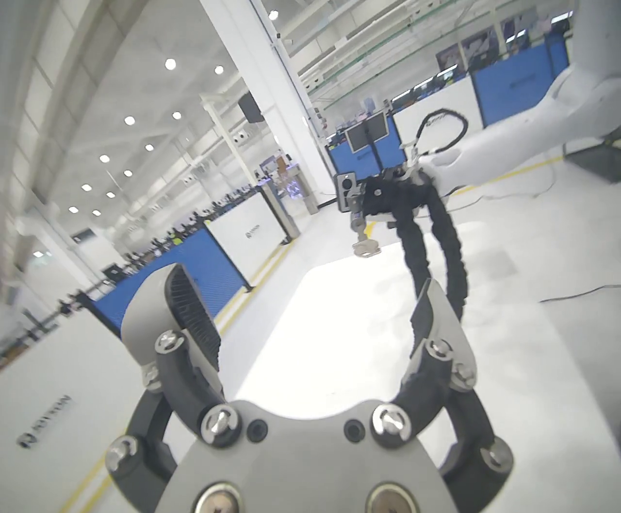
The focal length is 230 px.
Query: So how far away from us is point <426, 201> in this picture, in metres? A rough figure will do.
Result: approx. 0.26 metres
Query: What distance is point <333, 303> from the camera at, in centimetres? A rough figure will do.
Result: approx. 64 centimetres
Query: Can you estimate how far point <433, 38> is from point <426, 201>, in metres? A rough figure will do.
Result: approx. 6.36 metres
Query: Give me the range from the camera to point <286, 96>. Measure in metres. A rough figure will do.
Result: approx. 3.99 metres
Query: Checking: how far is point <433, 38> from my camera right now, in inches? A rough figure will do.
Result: approx. 164 inches
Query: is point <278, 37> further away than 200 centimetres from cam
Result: yes
